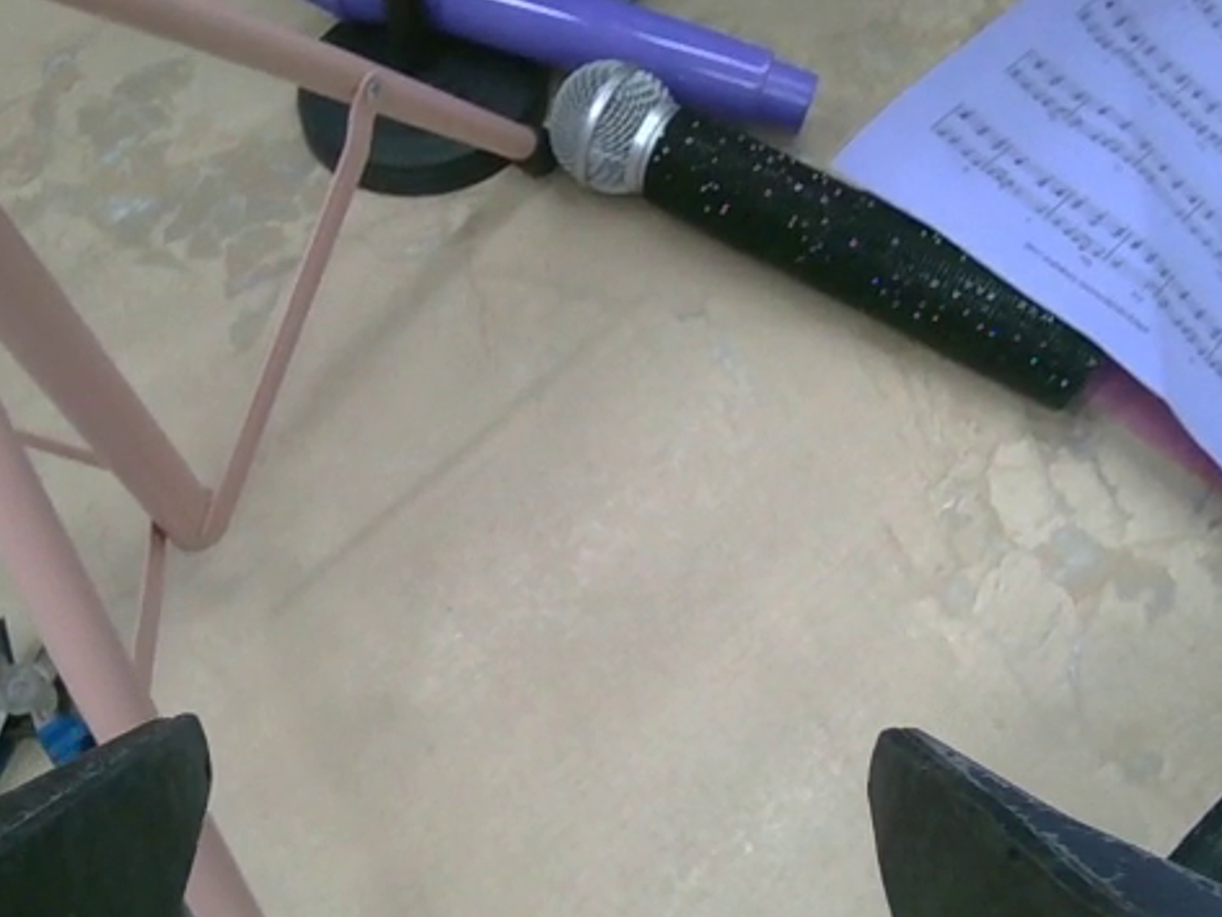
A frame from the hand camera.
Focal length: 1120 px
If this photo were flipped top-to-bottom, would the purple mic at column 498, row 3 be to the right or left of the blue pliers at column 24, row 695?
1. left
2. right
2. right
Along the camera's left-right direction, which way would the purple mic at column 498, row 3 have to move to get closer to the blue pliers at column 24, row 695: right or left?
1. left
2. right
1. left
